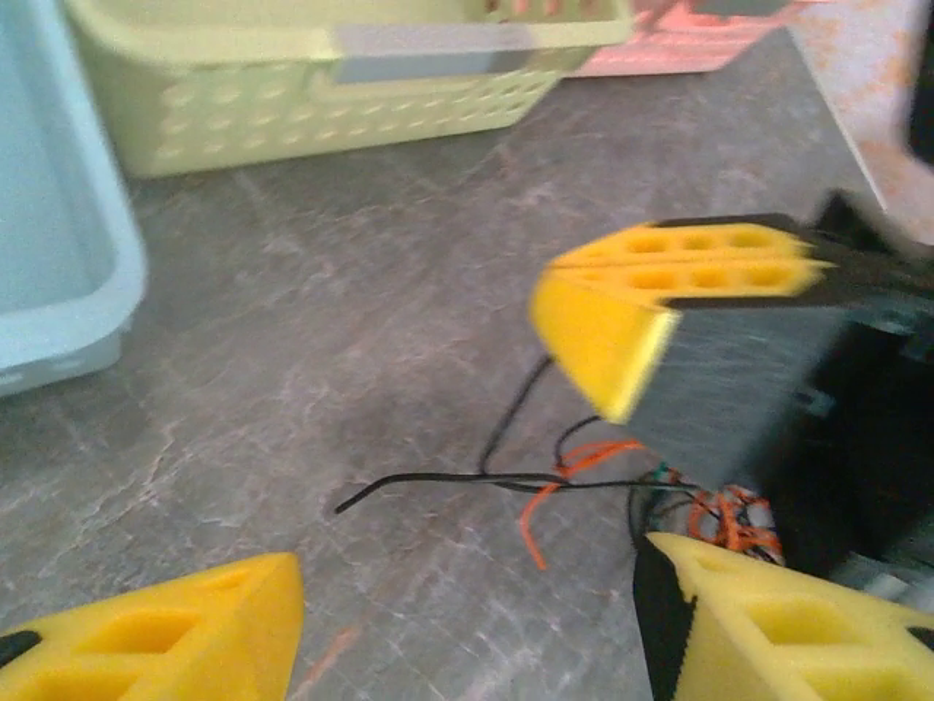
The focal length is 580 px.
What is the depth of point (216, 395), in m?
0.208
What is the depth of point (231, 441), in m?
0.206
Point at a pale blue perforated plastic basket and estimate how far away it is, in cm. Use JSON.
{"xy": [73, 262], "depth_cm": 19.5}
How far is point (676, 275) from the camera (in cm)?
13.5
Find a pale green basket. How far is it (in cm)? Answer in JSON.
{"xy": [219, 83], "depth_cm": 17.2}
